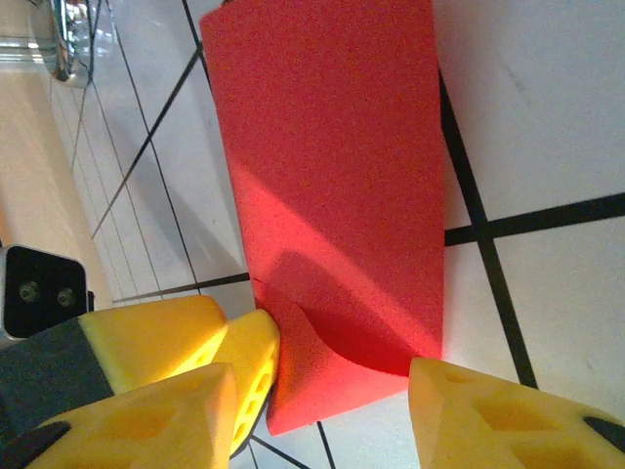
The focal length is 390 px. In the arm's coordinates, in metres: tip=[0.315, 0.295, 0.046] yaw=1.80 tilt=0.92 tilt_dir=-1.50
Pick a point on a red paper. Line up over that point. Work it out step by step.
Red paper: at (326, 85)
Spot straight below the gripper: (404, 335)
Gap right in the picture ~ -0.027 m
Gap up in the picture ~ 0.068 m
Picture right, in the arm's axes = (cos(yaw), sin(yaw)) = (cos(1.80), sin(1.80)) = (-0.227, 0.974)
Picture up, in the arm's axes = (-sin(yaw), cos(yaw)) = (-0.974, -0.227)
Move = gap right * picture right + gap up * picture up = -0.027 * (-0.227, 0.974) + 0.068 * (-0.974, -0.227) = (-0.060, -0.042) m
New position = tip + move = (0.315, 0.295) + (-0.060, -0.042) = (0.255, 0.253) m
Distance to move = sqrt((-0.060)**2 + (-0.042)**2) = 0.073 m
Lined up to begin with (within 0.02 m)? 0.073 >= 0.02, so no
